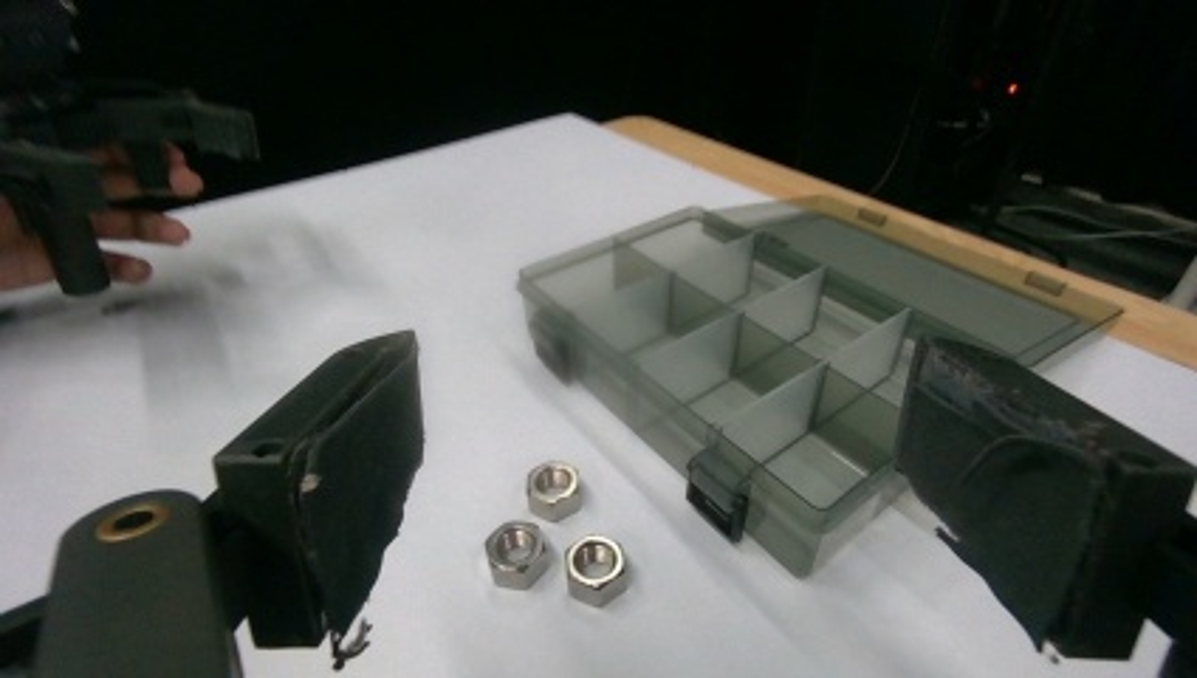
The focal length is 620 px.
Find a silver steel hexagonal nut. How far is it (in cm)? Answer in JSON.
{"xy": [554, 487], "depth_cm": 25.8}
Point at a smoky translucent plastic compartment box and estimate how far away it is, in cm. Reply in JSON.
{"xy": [738, 317], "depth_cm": 28.6}
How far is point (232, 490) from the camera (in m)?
0.061
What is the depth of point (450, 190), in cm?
51.7
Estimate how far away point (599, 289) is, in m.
0.360
